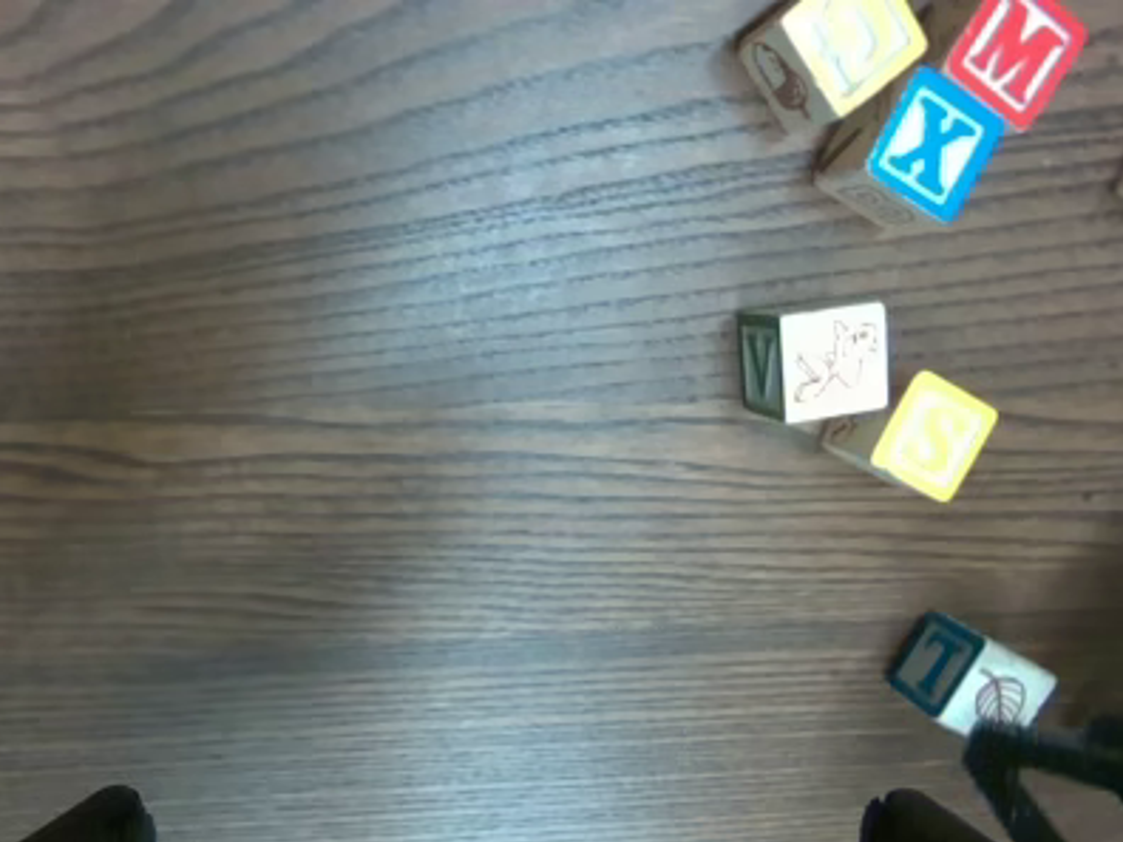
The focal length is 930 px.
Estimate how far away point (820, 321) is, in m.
0.248
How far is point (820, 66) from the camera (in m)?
0.231
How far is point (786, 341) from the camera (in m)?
0.248
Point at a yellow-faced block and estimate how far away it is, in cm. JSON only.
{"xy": [942, 423], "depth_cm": 26.0}
